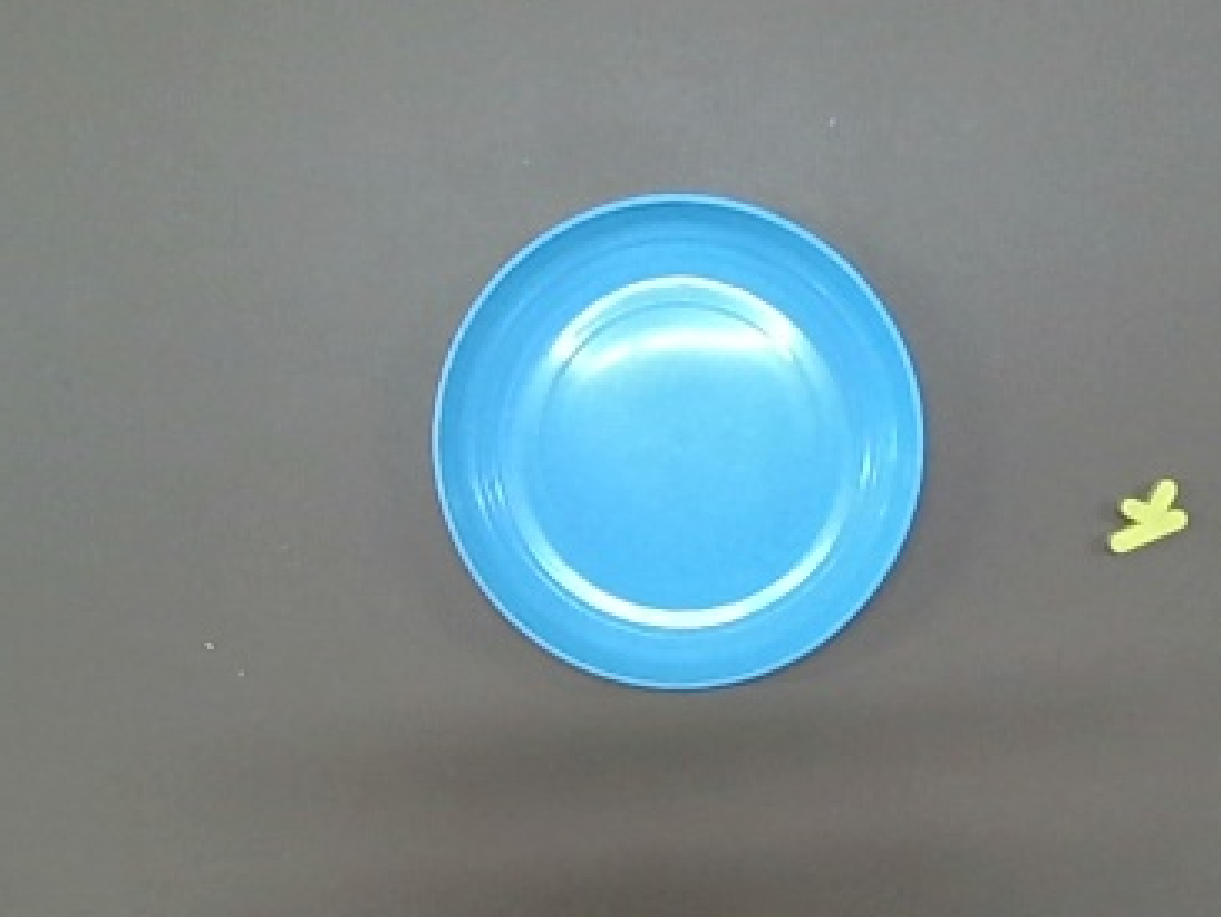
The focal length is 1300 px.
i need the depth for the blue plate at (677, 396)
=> About 53.6 cm.
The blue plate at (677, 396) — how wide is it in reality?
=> About 19.5 cm.
